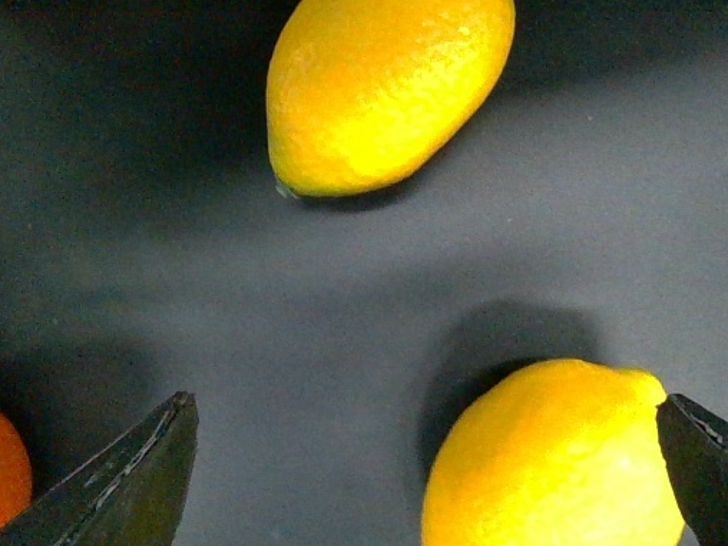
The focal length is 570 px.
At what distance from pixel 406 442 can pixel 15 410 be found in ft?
0.482

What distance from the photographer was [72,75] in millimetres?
204

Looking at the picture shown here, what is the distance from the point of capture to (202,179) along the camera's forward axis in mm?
200

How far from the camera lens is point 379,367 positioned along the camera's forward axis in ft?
0.644

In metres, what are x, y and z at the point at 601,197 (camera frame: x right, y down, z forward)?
(0.078, -0.025, 0.185)

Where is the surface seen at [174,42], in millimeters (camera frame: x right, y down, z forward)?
(-65, -80, 199)

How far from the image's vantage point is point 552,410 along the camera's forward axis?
0.145m

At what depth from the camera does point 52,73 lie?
0.673 ft

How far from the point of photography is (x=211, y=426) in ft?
0.671

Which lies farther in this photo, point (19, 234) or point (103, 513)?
point (19, 234)

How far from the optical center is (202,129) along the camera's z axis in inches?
7.83

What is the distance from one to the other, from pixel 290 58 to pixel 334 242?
0.067 m

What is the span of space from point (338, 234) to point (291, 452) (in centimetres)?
7.9

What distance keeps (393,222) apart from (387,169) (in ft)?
0.142

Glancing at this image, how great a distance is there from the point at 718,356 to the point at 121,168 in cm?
21.4

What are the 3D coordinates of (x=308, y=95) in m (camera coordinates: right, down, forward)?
(-0.013, -0.044, 0.141)

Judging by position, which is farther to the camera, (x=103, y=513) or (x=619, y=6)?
(x=619, y=6)

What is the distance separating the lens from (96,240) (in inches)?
8.12

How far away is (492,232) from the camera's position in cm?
18.9

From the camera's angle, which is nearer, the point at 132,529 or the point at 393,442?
the point at 132,529
